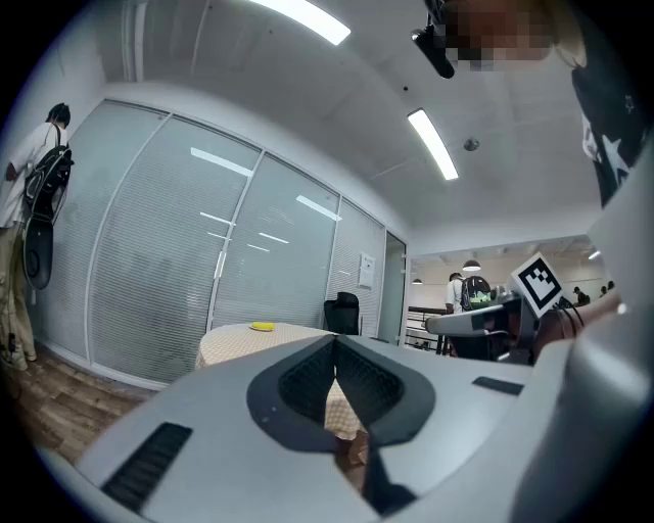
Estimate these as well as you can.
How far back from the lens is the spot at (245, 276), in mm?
~1189 mm.
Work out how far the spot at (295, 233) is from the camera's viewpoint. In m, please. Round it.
~1.52 m.
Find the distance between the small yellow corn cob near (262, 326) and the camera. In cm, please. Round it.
~97 cm.
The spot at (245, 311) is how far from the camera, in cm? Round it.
~116 cm.
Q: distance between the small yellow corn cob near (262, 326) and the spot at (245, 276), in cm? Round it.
~45 cm.
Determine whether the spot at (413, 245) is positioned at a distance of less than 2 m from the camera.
Nope.
